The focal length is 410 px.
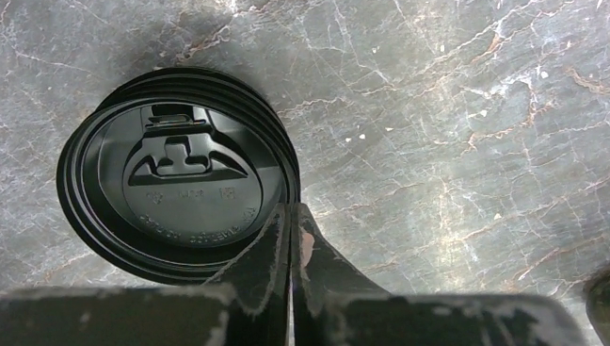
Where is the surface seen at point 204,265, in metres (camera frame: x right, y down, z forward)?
(-0.047, 0.043, 0.191)

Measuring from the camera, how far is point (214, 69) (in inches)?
7.12

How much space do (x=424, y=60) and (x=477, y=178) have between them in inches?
3.17

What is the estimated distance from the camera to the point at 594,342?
13.23 inches

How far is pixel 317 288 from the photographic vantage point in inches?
2.96

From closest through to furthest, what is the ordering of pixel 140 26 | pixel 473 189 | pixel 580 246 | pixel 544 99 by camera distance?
pixel 140 26 < pixel 544 99 < pixel 473 189 < pixel 580 246

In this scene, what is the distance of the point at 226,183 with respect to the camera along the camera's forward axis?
0.564 ft

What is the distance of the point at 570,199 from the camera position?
241 mm

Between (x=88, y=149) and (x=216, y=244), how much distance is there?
69mm

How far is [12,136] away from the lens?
0.19m

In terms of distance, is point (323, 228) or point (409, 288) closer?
point (323, 228)

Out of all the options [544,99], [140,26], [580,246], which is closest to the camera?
[140,26]

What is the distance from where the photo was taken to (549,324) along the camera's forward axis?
1.29 inches

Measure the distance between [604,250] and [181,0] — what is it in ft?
0.97

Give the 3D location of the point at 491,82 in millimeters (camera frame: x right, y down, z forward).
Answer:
(89, -43, 193)

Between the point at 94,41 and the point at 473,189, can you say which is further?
the point at 473,189

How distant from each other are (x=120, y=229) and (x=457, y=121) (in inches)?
6.63

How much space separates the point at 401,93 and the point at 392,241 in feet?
0.33

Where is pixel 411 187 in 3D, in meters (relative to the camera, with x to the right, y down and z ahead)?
(0.059, 0.008, 0.228)

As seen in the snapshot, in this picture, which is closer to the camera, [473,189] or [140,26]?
[140,26]

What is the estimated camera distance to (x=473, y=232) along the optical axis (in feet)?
0.83

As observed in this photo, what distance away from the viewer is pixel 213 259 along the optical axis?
190 millimetres
